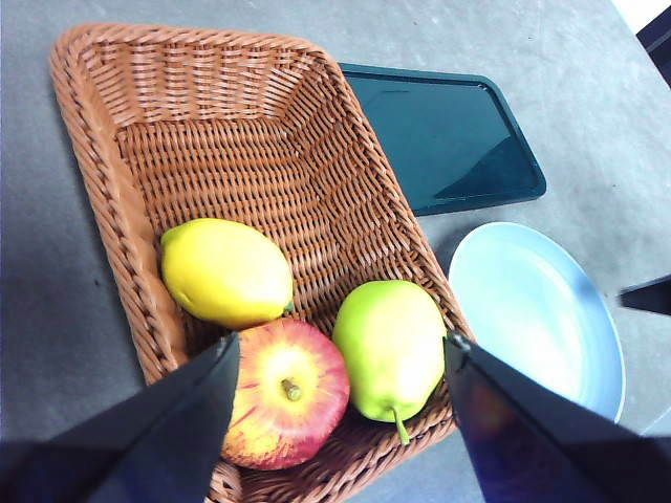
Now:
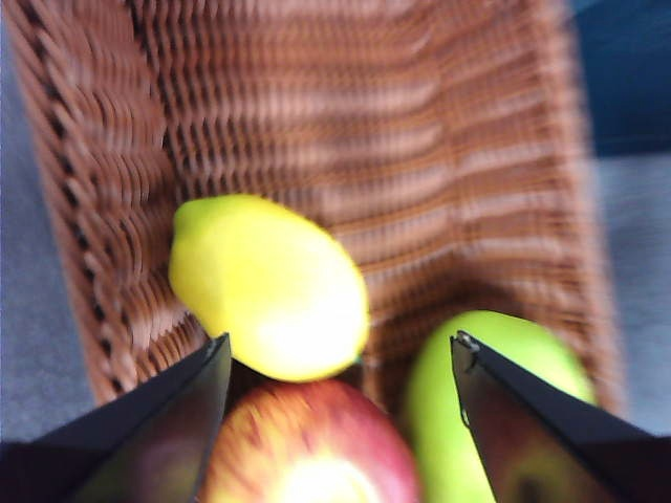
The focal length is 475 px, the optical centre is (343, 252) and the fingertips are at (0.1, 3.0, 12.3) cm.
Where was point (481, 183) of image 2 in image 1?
[353, 219]
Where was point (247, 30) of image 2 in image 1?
[190, 151]
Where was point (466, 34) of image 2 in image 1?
[320, 142]
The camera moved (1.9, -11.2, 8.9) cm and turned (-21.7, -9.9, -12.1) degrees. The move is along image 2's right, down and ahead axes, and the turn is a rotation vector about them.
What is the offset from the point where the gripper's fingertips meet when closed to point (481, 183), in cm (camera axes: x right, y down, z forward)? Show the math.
Match in image 1: (353, 219)
Lens distortion: small
Without the rotation = (353, 219) rotated by (21.7, 9.9, 12.1) degrees = (471, 35)
Parallax in y = 35 - 183 = -148 px
Pixels from centre = 35 - 252 = -217 px
Depth = (focal length * move down - pixels from centre * move ahead) / parallax = (475 * (-11.2) - (-217) * 8.9) / (-148) = (-5320 - (-1931.3)) / (-148) = -3388.7 / (-148) = 22.9 cm
Right of the camera = (x - centre x) * depth / focal length = (481 - 343) * 22.9 / 475 = 6.7 cm
Down from the camera = (y - centre y) * depth / focal length = (183 - 252) * 22.9 / 475 = -3.3 cm
From the fingertips = (right, down, depth) - fingertips = (6.7, -3.3, 22.9) - (0.1, 3.0, 12.3) = (6.6, -6.3, 10.6) cm
Between the fingers? no
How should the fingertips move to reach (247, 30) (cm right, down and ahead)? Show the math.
Match in image 1: (190, 151)
Lens distortion: small
Without the rotation = (190, 151) rotated by (21.7, 9.9, 12.1) degrees = (306, -83)
Parallax in y = -83 - 30 = -113 px
Pixels from centre = -83 - 252 = -335 px
Depth = (focal length * move down - pixels from centre * move ahead) / parallax = (475 * (-11.2) - (-335) * 8.9) / (-113) = (-5320 - (-2981.5)) / (-113) = -2338.5 / (-113) = 20.7 cm
Right of the camera = (x - centre x) * depth / focal length = (247 - 343) * 20.7 / 475 = -4.2 cm
Down from the camera = (y - centre y) * depth / focal length = (30 - 252) * 20.7 / 475 = -9.7 cm
From the fingertips = (right, down, depth) - fingertips = (-4.2, -9.7, 20.7) - (0.1, 3.0, 12.3) = (-4.3, -12.7, 8.4) cm
Between the fingers? no
